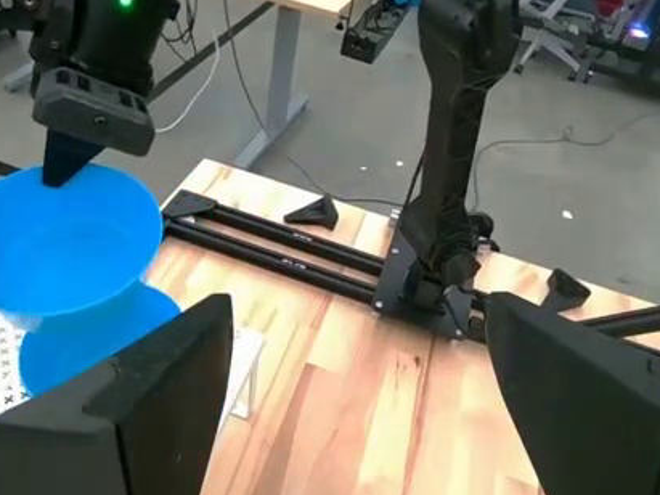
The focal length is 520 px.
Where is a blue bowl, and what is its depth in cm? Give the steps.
Location: (50, 248)
Edges: (26, 168), (82, 310)
Span in pixels = sqrt((82 - 26)^2 + (310 - 168)^2) = 153 px
Real span: about 10.2 cm
Depth = focal length * real span / span in pixels = 520 * 10.2 / 153 = 34.7 cm
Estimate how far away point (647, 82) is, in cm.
364.2
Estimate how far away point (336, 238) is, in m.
0.782
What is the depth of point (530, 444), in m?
0.090
